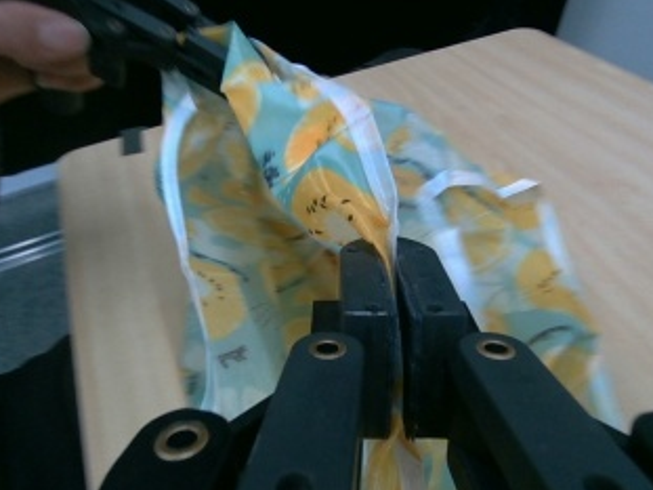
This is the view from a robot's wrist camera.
From the camera, pixel (x=597, y=83) is more distant than pixel (x=639, y=171) by 4.3 inches.
Measured from the camera, pixel (x=326, y=28) is 43.2 inches away.
Pixel (x=452, y=333) sits 3.0 inches from the camera.
Between pixel (x=502, y=301) and pixel (x=605, y=402), the more distant from the lens is pixel (x=502, y=301).
